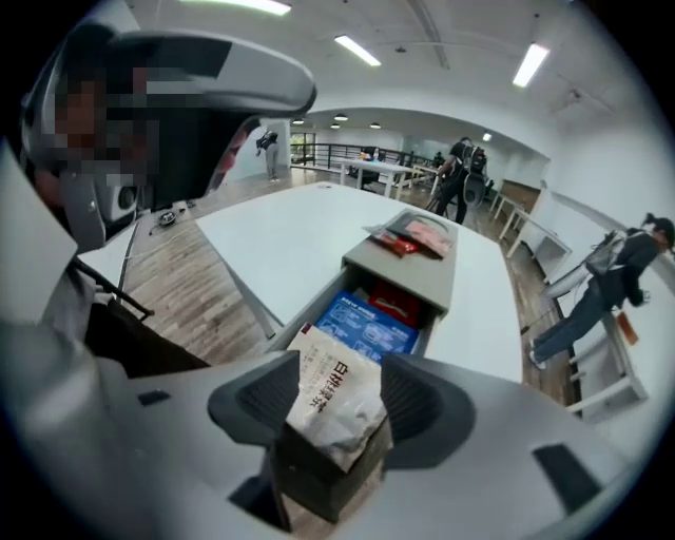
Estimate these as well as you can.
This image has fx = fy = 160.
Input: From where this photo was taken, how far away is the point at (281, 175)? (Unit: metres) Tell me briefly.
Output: Close to 4.358 metres.
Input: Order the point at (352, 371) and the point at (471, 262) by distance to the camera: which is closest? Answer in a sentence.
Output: The point at (352, 371) is in front.
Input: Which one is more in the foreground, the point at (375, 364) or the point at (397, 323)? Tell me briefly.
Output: The point at (375, 364), it seems.
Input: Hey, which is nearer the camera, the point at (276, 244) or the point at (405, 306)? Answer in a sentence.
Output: It looks like the point at (405, 306) is nearer.
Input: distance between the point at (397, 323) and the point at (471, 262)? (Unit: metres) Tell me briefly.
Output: Looks like 0.299 metres.
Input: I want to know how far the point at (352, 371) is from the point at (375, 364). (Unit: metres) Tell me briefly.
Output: Just about 0.021 metres.
